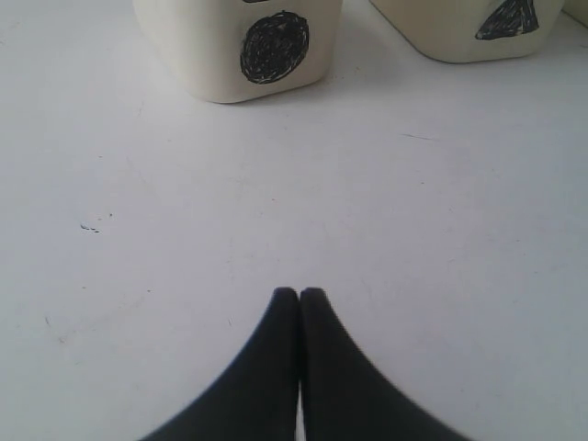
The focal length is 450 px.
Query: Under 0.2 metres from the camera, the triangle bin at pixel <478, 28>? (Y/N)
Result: N.
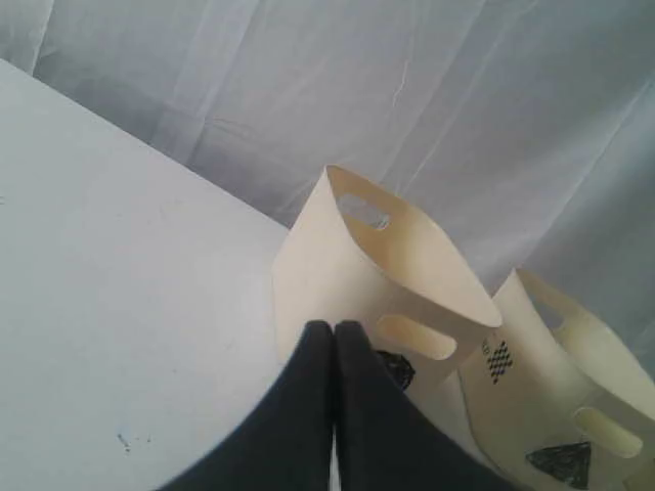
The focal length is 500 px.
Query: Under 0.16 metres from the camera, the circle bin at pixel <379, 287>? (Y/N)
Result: N.
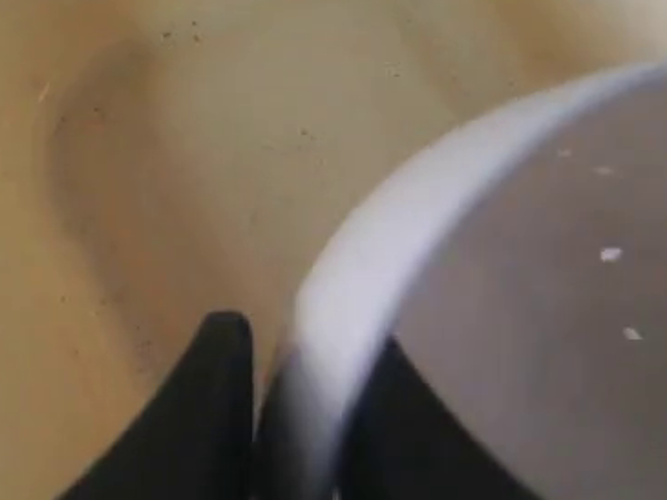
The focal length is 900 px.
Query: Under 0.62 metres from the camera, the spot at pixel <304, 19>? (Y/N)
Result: Y.
